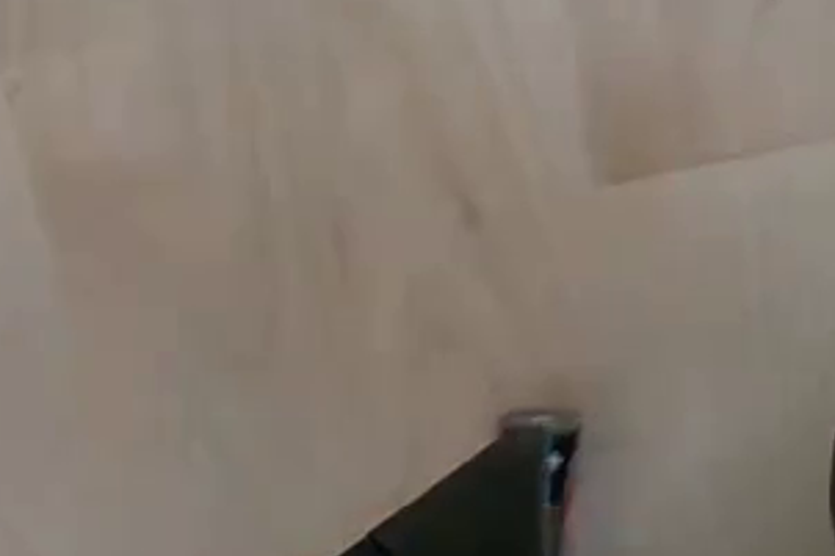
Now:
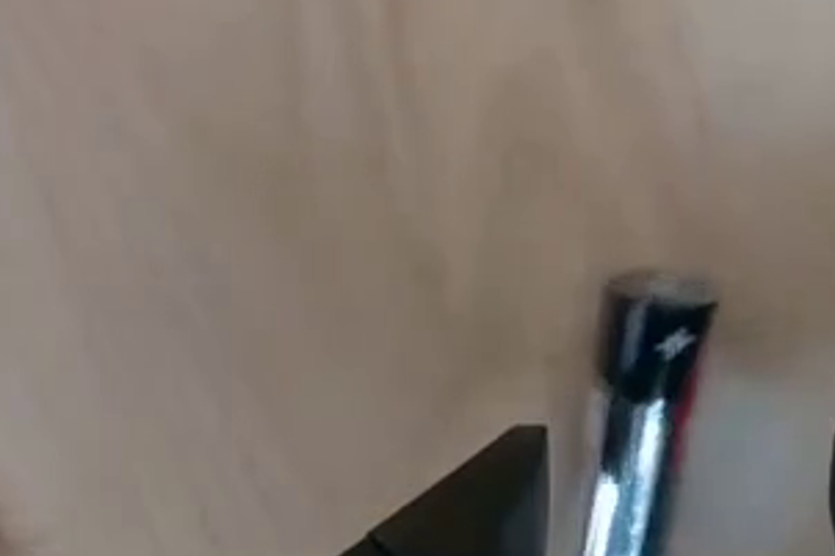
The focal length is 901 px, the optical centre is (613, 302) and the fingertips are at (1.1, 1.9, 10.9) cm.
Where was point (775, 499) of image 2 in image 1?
out of view
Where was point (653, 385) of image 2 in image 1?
[542, 493]
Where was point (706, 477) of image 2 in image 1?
out of view
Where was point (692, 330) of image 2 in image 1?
[563, 451]
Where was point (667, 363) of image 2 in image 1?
[550, 476]
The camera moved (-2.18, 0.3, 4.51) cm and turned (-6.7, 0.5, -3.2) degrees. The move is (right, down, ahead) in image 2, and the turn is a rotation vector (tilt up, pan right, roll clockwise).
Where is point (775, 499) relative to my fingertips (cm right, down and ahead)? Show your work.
Match in image 1: out of view, so can't triangulate
Depth ≈ 13.0 cm
Right of the camera = (x − centre x) × depth ÷ focal length = (775 − 613) × 13.0 ÷ 901 = 2.3 cm
Down from the camera = (y − centre y) × depth ÷ focal length = (499 − 302) × 13.0 ÷ 901 = 2.8 cm
Offset = (right, down, depth) − fingertips = (2.3, 2.8, 13.0) − (1.1, 1.9, 10.9) = (1.2, 0.9, 2.1) cm
Would the fingertips close on that exact spot? no
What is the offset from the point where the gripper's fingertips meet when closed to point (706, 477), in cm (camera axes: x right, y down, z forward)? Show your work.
Match in image 1: out of view, so can't triangulate
Depth ≈ 12.8 cm
Right of the camera = (x − centre x) × depth ÷ focal length = (706 − 613) × 12.8 ÷ 901 = 1.3 cm
Down from the camera = (y − centre y) × depth ÷ focal length = (477 − 302) × 12.8 ÷ 901 = 2.5 cm
Offset = (right, down, depth) − fingertips = (1.3, 2.5, 12.8) − (1.1, 1.9, 10.9) = (0.2, 0.6, 1.9) cm
Would the fingertips close on that exact spot? no
